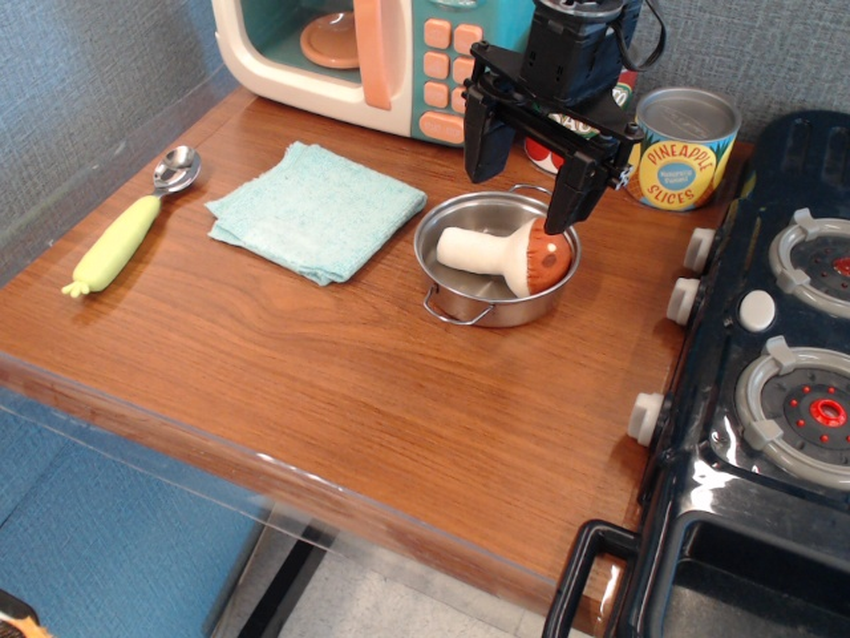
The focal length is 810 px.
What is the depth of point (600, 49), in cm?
36.8
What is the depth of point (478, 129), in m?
0.414
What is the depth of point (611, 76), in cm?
38.9
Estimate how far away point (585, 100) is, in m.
0.381
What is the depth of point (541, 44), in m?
0.366
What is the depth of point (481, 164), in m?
0.431
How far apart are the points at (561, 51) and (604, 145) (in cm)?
4.8
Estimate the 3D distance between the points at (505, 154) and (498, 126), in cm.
1.9
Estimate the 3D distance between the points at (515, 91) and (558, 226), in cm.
7.5
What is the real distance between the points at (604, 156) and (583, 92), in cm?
3.2
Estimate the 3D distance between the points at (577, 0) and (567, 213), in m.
0.098
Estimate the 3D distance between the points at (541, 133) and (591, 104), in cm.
3.0
